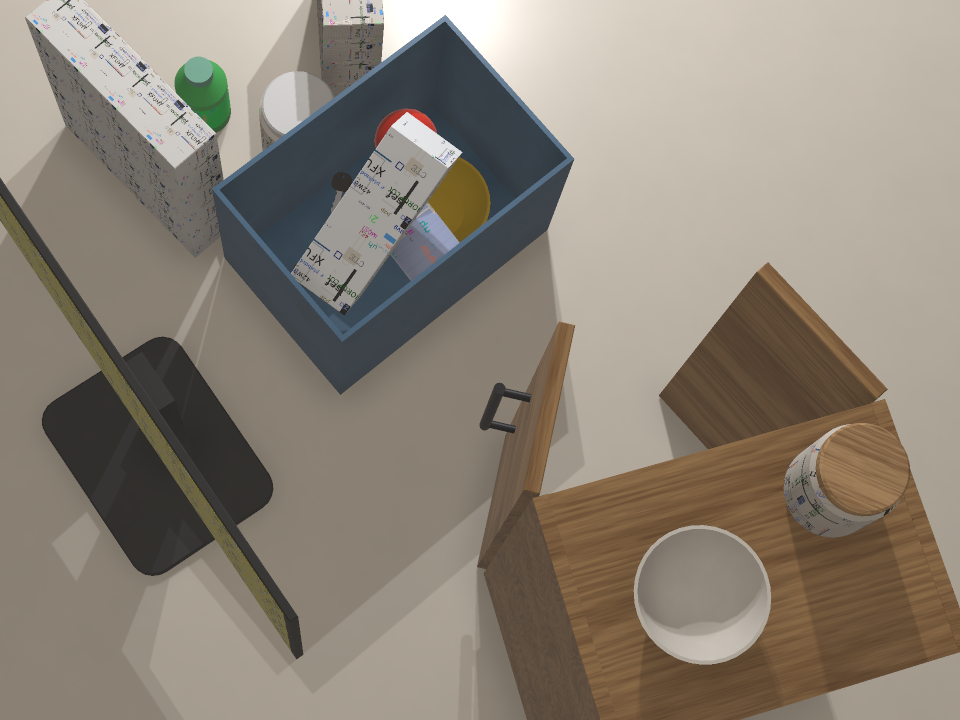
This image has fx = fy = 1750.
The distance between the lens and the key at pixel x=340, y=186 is 1.85 m.
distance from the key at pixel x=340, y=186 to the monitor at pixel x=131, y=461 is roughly 0.36 m
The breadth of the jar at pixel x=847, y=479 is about 0.07 m.
